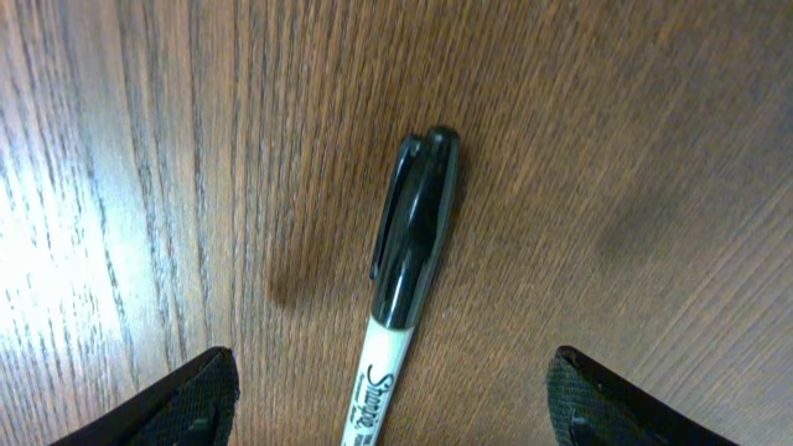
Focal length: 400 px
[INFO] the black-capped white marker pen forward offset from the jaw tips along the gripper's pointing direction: 0.011 m.
